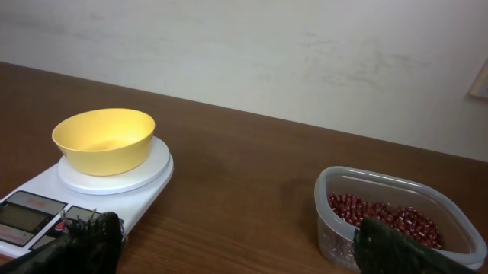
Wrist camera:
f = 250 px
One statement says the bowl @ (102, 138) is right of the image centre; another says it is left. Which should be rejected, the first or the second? The first
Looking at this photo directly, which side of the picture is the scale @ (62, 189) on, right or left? Left
